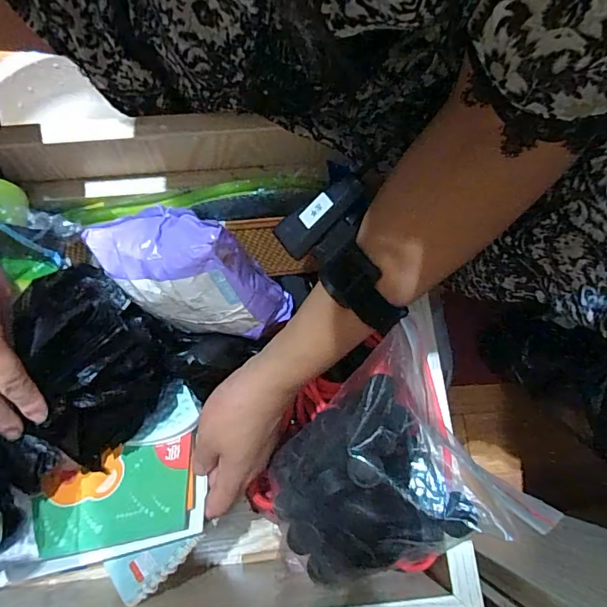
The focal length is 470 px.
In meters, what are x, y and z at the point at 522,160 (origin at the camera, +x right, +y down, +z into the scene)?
(0.109, -0.071, 0.231)

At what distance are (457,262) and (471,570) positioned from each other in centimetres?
20.2

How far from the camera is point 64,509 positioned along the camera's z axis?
40.0 cm

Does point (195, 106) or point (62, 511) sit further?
point (62, 511)

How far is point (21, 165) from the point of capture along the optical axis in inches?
14.35

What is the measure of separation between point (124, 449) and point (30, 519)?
9.3cm

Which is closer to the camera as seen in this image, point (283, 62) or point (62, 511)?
point (283, 62)

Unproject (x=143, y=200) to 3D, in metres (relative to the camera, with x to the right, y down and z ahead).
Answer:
(-0.135, -0.087, 0.394)

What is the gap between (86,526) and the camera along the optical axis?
1.259ft

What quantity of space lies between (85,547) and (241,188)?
1.028 ft

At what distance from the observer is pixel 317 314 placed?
0.310 metres

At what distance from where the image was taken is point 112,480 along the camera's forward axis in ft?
1.322

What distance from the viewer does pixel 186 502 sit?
373 millimetres

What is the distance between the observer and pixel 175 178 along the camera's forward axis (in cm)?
39.4

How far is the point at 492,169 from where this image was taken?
0.240m

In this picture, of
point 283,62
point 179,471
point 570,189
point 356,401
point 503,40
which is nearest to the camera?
point 503,40

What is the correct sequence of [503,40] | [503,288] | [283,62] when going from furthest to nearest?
[503,288] > [283,62] > [503,40]

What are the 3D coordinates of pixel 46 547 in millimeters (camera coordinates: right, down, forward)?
(-211, 200, 383)

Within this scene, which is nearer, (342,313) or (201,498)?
(342,313)

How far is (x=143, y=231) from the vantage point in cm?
35.7

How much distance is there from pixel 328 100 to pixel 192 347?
21.8 cm

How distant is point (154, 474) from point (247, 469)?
0.099 m

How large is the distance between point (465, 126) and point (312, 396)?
0.799 feet
